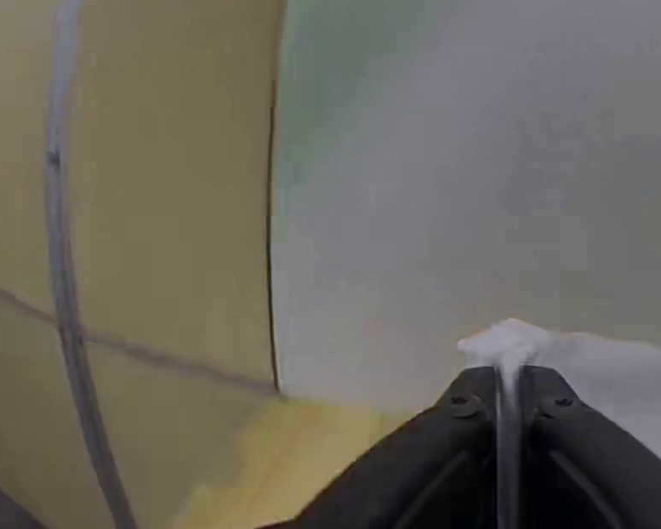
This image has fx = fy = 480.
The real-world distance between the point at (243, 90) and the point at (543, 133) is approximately 34 cm.
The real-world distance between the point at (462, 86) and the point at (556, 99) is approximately 10 cm.
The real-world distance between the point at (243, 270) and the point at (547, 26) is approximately 44 cm.
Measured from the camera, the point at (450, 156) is 48 cm away.
